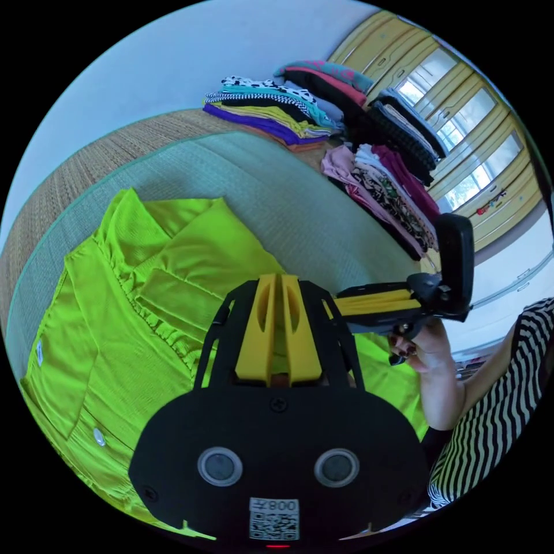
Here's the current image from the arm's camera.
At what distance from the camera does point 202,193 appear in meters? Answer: 0.202
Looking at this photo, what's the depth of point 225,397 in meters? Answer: 0.048
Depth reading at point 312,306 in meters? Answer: 0.094
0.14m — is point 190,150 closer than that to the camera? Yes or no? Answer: No.
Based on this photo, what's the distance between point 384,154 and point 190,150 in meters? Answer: 0.523
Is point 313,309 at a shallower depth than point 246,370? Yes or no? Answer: No.
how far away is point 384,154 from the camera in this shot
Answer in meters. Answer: 0.342
